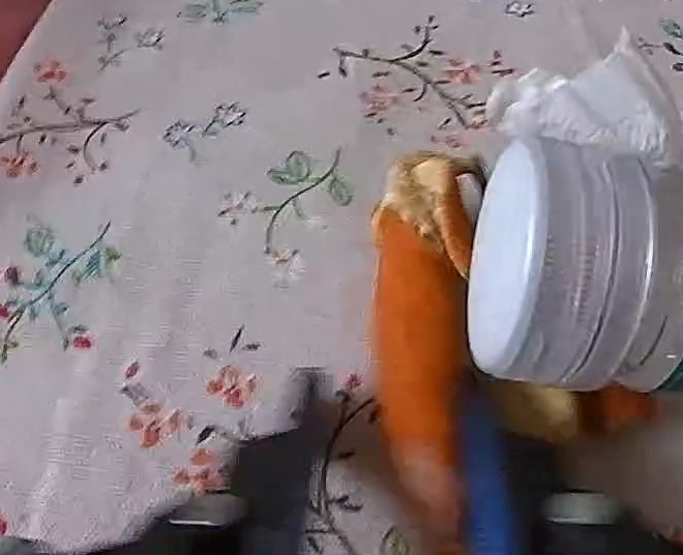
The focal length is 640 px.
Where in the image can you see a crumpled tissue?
(596,104)

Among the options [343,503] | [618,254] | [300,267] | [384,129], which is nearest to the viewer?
[618,254]

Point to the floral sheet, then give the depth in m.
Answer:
(182, 135), 0.166 m

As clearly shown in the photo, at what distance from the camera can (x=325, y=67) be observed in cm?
17.8

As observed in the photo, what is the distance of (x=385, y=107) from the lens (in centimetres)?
17.0

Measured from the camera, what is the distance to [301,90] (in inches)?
6.83

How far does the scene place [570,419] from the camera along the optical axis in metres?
0.113

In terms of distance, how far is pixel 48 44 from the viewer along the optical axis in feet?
0.603

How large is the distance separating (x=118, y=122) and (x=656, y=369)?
5.83 inches

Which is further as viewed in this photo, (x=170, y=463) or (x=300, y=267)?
(x=300, y=267)

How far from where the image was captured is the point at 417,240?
0.394 feet

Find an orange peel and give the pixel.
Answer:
(415,321)

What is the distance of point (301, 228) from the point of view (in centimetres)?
15.1

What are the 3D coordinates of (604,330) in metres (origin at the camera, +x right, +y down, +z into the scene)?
(0.038, 0.008, 0.087)

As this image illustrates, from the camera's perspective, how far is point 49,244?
14.8 centimetres

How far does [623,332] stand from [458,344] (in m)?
0.033

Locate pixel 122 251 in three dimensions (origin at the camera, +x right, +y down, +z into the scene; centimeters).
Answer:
(-5.3, -0.6, 14.7)

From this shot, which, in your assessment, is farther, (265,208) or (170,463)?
(265,208)

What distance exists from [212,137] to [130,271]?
0.145ft

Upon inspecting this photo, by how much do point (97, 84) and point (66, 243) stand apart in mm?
56
